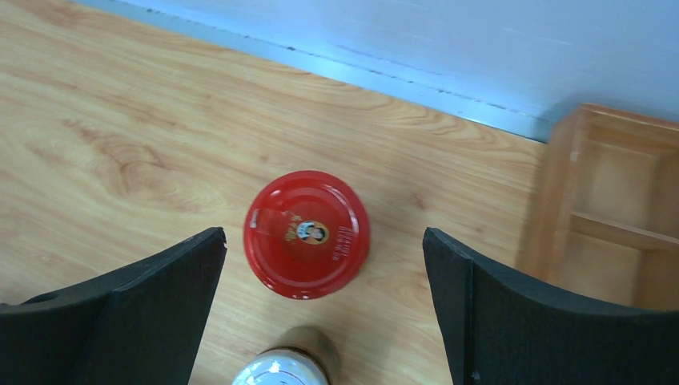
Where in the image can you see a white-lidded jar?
(276, 371)

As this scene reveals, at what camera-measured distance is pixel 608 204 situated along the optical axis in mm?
289

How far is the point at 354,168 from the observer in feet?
1.048

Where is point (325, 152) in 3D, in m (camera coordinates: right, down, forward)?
(-0.010, -0.036, 0.325)

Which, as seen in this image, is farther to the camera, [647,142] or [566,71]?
[647,142]

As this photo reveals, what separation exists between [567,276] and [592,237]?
40mm

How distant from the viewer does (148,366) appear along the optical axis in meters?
0.091

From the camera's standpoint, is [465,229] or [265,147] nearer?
[465,229]

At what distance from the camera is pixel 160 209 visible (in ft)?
1.074

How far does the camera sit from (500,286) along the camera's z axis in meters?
0.082

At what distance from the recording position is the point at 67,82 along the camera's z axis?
0.367 m

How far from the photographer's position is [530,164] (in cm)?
30.6

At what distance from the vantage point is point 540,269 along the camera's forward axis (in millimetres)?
253

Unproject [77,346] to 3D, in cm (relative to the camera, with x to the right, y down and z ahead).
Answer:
(-5.0, 3.0, 6.6)

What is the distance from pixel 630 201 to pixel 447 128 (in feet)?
0.534

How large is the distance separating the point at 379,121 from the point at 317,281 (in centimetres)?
19.8

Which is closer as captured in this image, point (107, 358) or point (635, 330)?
point (635, 330)

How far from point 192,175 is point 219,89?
0.092m
